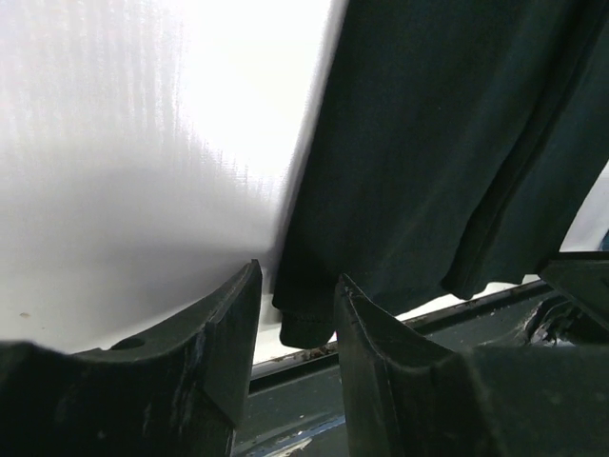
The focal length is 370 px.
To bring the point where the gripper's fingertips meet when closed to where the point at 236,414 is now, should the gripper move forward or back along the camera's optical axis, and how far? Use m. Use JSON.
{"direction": "back", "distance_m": 0.032}

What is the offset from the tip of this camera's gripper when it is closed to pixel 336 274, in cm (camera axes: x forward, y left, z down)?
(2.3, -2.2, 0.1)

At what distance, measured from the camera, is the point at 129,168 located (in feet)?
0.369

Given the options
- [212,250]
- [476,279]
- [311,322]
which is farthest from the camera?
[476,279]

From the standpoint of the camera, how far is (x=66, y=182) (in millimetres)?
106

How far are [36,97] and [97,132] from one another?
15 mm

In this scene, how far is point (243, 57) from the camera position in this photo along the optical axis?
0.113 meters

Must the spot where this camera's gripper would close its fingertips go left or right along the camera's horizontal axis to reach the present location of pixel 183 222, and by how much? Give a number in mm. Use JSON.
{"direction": "left", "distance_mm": 35}

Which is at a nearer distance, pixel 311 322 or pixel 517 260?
pixel 311 322

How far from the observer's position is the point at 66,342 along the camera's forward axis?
130 mm

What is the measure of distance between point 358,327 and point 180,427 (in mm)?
44

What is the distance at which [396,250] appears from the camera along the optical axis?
0.186m

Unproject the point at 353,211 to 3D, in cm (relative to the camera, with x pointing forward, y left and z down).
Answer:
(15.5, -2.1, -0.8)

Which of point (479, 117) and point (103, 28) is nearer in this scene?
point (103, 28)

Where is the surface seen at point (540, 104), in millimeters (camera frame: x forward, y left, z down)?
(188, -123, -65)

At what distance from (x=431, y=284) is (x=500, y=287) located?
0.129 m

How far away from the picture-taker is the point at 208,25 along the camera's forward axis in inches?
4.08

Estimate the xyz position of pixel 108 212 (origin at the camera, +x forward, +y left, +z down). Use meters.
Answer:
(0.116, 0.060, -0.006)

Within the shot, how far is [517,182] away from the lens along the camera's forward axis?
0.205m

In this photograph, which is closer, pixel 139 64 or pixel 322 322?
pixel 139 64

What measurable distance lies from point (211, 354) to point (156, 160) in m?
0.063

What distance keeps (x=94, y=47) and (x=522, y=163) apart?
0.668 ft

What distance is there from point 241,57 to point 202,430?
0.101 metres

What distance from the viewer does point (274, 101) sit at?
0.125 m

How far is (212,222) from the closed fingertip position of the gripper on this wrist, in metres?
0.037

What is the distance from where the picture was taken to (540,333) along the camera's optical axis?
39.7cm

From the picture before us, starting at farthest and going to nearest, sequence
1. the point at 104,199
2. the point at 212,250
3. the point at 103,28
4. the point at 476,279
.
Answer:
the point at 476,279 → the point at 212,250 → the point at 104,199 → the point at 103,28
